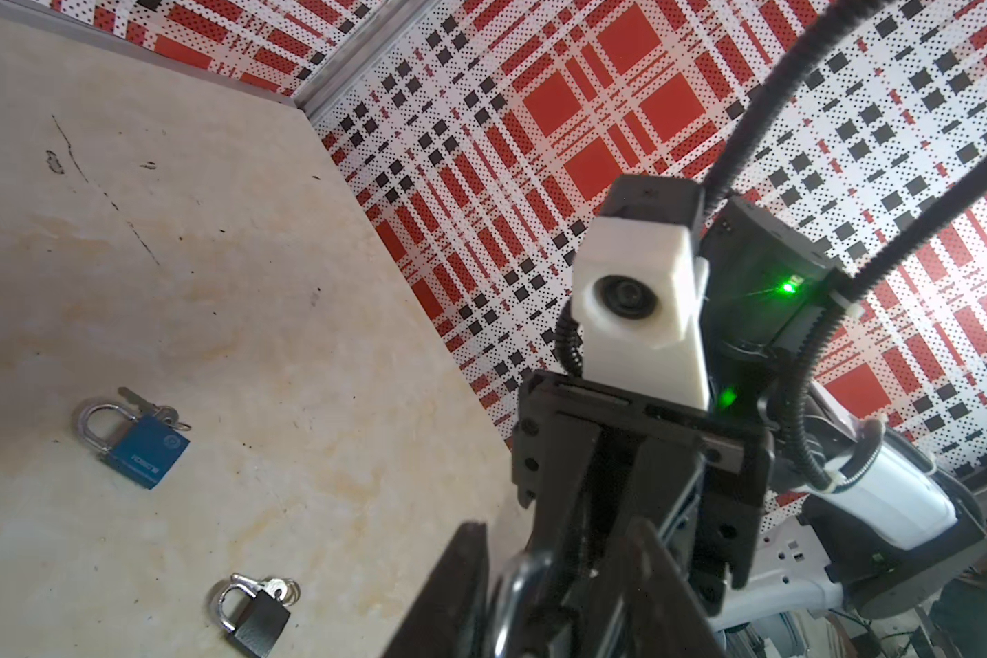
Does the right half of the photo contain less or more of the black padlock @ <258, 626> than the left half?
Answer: Less
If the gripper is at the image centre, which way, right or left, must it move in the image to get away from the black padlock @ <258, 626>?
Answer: Right
